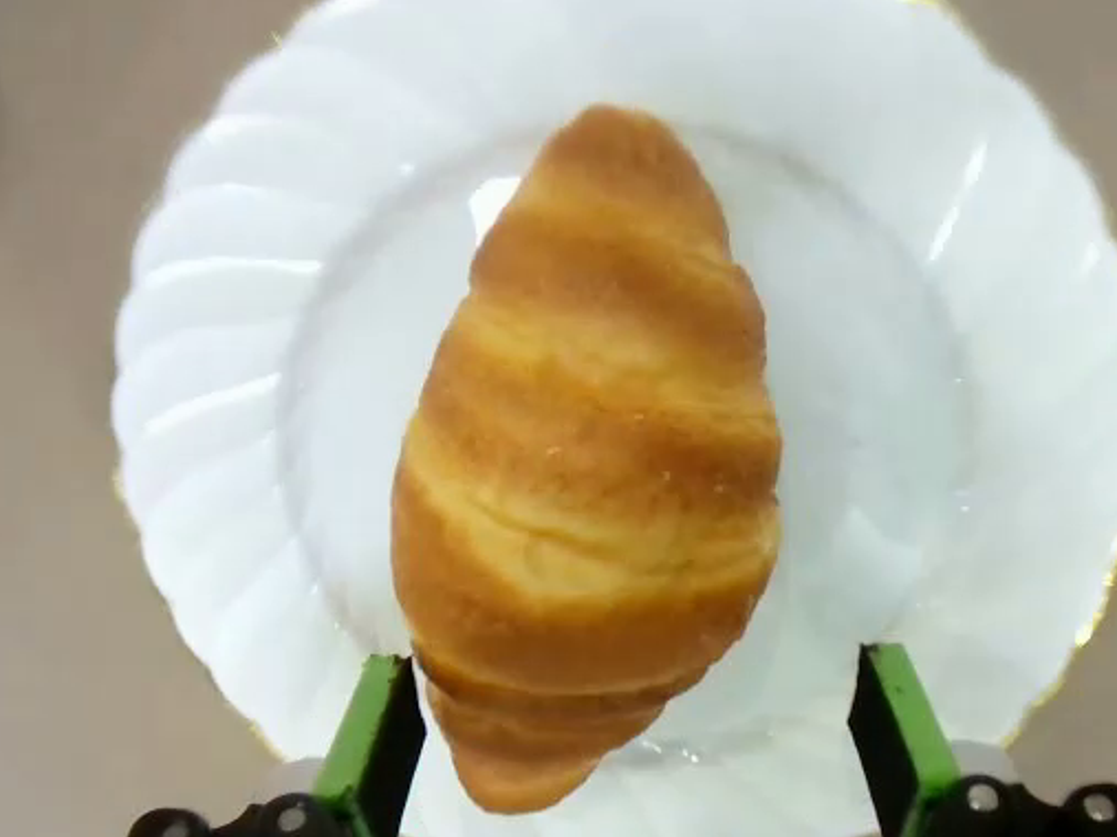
1. Find the true width of the bread. Use mm. A rough figure will do.
63 mm
2. Find the depth of the bread. Use mm. A rough figure will do.
116 mm
